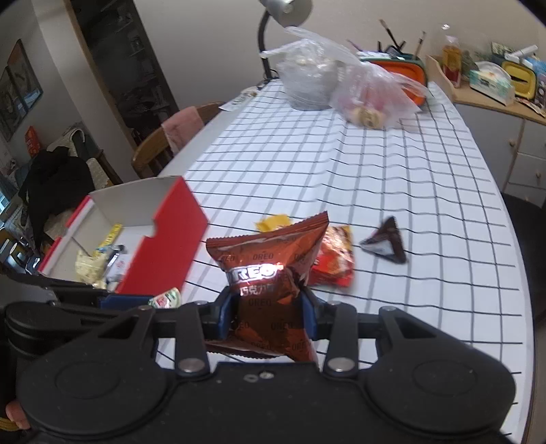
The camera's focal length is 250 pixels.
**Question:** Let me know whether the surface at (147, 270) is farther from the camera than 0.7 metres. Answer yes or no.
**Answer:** no

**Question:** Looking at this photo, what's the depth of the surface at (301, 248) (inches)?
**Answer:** 5.2 inches

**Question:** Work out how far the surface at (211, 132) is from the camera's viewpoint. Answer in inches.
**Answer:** 29.0 inches

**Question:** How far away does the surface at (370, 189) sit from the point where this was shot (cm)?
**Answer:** 40.1 centimetres

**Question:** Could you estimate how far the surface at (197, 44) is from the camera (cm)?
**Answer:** 92.9 centimetres

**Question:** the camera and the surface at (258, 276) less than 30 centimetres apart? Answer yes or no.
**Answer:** yes

